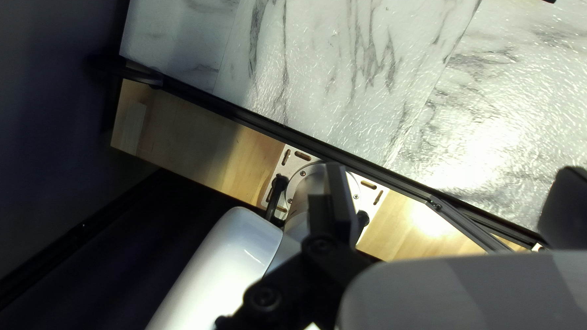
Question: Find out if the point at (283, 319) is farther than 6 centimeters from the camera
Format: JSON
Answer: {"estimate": true}

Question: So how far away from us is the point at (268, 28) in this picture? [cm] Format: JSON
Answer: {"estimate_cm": 53.4}

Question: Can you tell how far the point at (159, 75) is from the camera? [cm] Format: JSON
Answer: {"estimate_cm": 56.6}

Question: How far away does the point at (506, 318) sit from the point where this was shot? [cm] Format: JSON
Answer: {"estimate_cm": 6.7}

